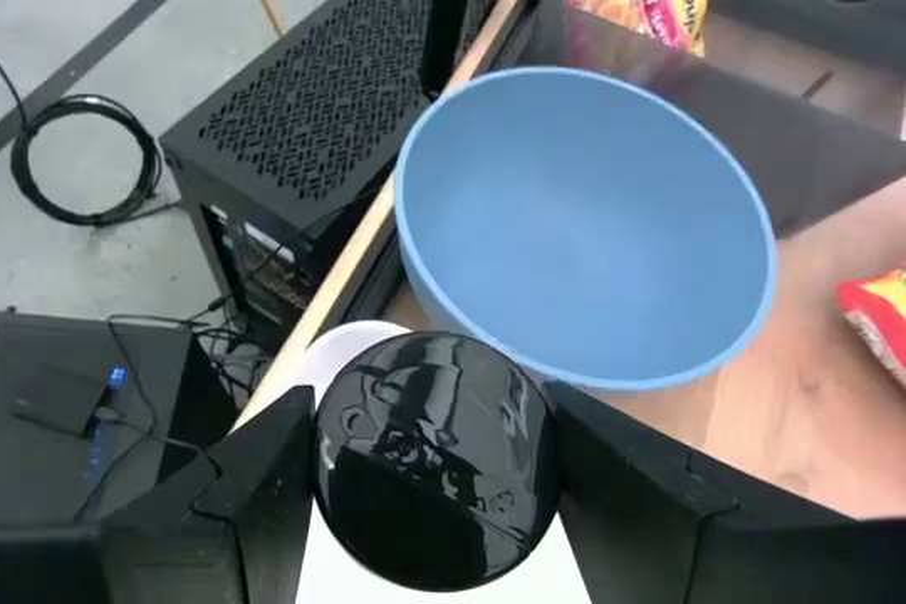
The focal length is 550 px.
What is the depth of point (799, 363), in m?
0.265
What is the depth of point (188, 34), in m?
1.574
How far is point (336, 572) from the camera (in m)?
0.208
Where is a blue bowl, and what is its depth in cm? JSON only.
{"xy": [589, 235], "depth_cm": 26.4}
